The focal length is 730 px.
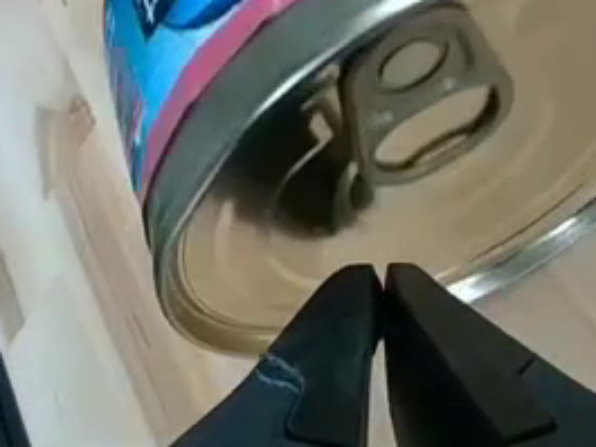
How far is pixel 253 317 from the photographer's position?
0.359ft

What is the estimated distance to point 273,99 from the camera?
6.9 centimetres

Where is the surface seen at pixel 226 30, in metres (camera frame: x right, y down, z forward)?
(-0.007, -0.020, 0.073)

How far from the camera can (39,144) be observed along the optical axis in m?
0.263

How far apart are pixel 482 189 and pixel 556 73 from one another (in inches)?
0.92

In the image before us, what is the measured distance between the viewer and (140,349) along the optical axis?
0.718 feet

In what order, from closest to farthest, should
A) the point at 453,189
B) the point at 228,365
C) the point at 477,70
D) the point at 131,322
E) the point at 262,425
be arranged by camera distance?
1. the point at 262,425
2. the point at 477,70
3. the point at 453,189
4. the point at 228,365
5. the point at 131,322

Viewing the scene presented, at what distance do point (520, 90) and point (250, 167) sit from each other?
0.130 ft

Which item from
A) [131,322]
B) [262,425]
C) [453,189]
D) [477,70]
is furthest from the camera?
[131,322]

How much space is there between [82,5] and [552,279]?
0.186m

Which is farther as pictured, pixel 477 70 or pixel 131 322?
pixel 131 322

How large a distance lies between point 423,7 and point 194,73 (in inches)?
0.94

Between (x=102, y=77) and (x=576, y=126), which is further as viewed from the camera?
(x=102, y=77)

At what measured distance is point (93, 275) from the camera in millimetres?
237

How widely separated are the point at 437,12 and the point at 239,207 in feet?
0.102

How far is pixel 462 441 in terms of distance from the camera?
7.1cm

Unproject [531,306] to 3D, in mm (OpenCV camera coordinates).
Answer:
(44, 15, 138)

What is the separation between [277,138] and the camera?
0.248ft

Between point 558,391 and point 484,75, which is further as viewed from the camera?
point 484,75

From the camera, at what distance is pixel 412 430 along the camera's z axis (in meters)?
0.089

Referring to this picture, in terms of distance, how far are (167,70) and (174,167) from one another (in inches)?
0.42

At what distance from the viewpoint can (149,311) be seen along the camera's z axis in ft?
0.711

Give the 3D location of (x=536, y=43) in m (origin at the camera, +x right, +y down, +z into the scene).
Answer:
(0.029, -0.022, 0.086)
